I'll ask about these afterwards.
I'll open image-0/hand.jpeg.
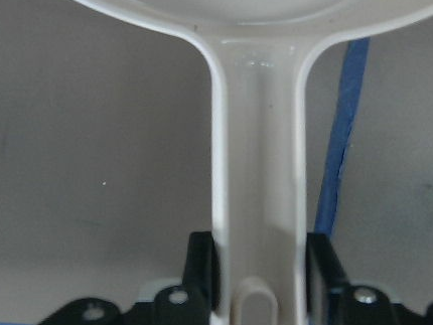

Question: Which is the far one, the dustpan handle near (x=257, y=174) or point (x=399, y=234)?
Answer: point (x=399, y=234)

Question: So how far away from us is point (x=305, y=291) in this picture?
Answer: about 146 mm

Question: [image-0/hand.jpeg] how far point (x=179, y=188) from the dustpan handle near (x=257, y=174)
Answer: about 79 mm

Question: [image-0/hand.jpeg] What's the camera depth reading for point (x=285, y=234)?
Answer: about 152 mm

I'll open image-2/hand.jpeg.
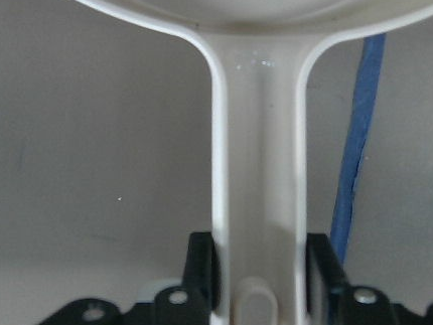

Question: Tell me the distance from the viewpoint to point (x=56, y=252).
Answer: about 230 mm

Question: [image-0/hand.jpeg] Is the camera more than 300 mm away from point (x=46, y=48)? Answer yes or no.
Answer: no

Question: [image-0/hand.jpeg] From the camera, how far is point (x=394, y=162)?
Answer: about 237 mm

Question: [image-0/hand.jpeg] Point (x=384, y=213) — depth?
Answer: about 240 mm

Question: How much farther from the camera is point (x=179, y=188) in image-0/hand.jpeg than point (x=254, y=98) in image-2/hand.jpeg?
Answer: 80 mm

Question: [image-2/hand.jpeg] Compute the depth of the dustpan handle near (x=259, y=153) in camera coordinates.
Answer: about 149 mm

